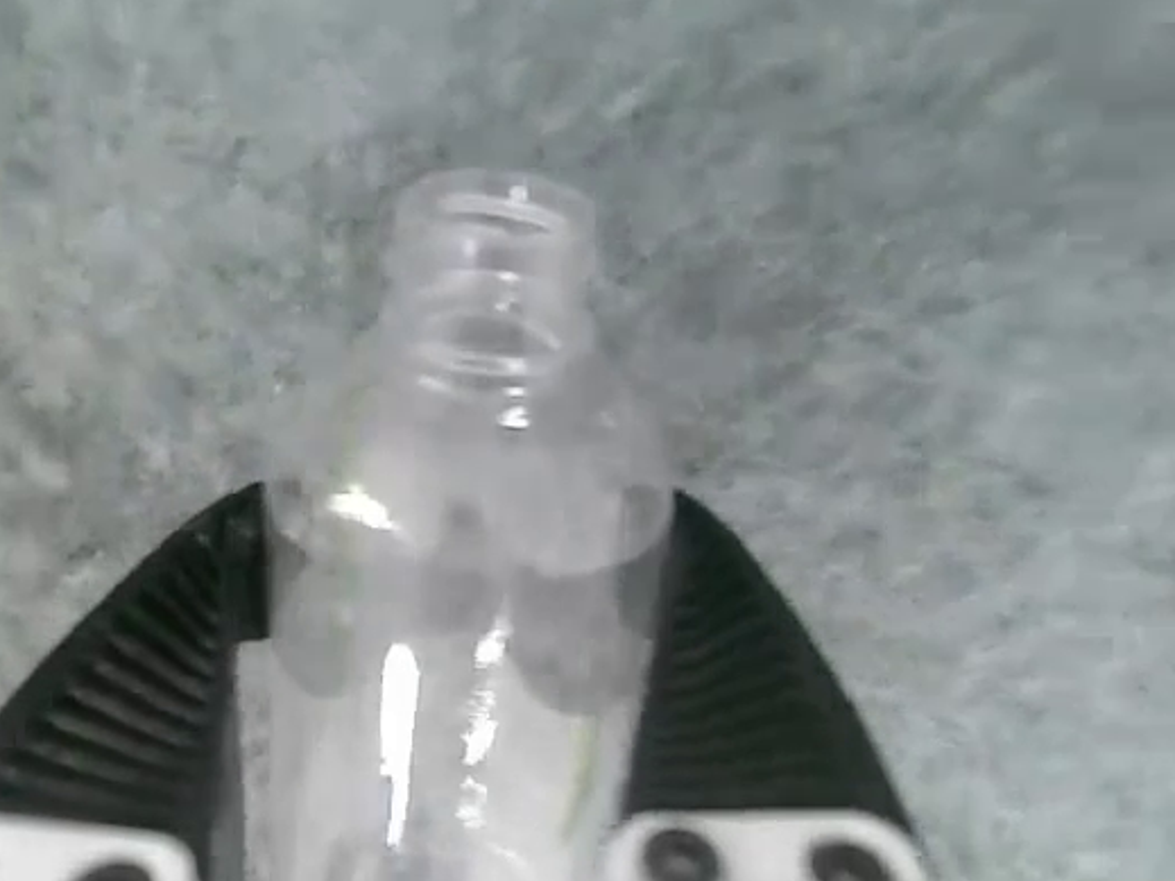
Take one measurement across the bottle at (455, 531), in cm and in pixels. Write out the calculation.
Real size ≈ 4.9 cm
Opposite edges: (270, 531), (666, 531)
Apparent size = 666 − 270 = 396 px
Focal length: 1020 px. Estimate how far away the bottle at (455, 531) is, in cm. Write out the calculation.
Depth = focal length × real size ÷ apparent size = 1020 × 4.9 ÷ 396 = 12.6 cm
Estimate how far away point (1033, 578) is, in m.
0.145
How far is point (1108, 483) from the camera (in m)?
0.137
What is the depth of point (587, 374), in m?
0.126
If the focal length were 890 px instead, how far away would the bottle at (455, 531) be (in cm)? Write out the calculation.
Depth = focal length × real size ÷ apparent size = 890 × 4.9 ÷ 396 = 11.0 cm
